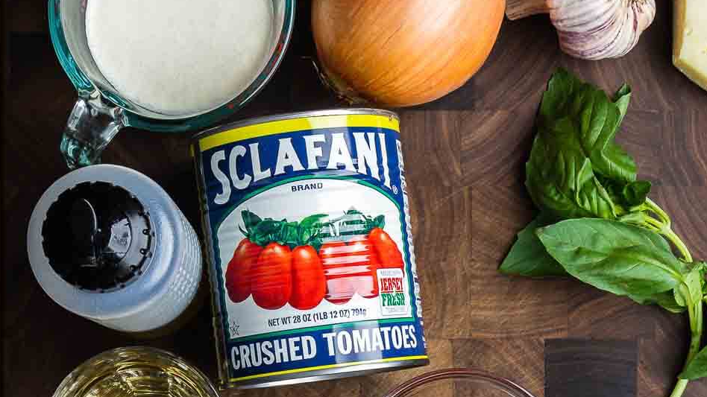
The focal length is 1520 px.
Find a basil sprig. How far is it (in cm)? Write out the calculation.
Position in the image: (623, 243)
Opposite edges: (543, 96), (700, 378)
Apparent span = √((700 − 543)² + (378 − 96)²) = 323 px
True span ≈ 16.1 cm
Depth = focal length × true span / apparent span = 1520 × 16.1 / 323 = 75.8 cm
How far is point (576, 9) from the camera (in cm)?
75.1
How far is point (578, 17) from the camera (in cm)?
75.3
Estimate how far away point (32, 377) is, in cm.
78.4
